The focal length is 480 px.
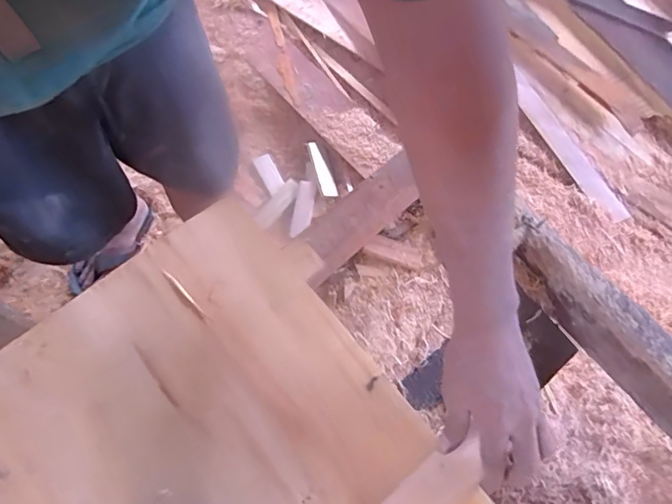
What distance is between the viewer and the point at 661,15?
1171mm

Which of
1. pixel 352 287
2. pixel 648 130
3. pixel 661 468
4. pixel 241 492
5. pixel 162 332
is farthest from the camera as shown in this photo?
pixel 648 130

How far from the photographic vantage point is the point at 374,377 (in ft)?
1.54

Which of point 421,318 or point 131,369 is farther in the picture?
point 421,318

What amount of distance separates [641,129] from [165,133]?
1.10 metres

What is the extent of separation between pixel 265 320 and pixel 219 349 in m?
0.05

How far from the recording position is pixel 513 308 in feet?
1.29

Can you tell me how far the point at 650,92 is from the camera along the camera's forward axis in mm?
1145

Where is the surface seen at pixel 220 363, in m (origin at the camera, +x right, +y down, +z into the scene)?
(-0.112, 0.109, 0.466)

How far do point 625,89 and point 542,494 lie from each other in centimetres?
98.3

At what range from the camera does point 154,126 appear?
2.022ft

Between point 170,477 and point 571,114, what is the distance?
3.874 ft

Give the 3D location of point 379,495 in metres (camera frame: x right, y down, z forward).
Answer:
(0.039, 0.218, 0.425)

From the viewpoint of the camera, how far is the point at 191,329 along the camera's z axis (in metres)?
0.48

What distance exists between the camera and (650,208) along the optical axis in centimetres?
106.4

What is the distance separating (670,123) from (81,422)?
4.348ft

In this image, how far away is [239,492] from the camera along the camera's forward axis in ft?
1.41

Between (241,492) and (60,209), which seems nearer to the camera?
(241,492)

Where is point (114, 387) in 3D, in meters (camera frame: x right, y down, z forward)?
(-0.207, 0.127, 0.454)

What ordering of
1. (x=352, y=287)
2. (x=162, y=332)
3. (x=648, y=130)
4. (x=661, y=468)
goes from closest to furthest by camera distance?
(x=162, y=332)
(x=352, y=287)
(x=661, y=468)
(x=648, y=130)

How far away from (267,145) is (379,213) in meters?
0.79

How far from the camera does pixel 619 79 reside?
1169 mm

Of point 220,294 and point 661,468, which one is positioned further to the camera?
point 661,468
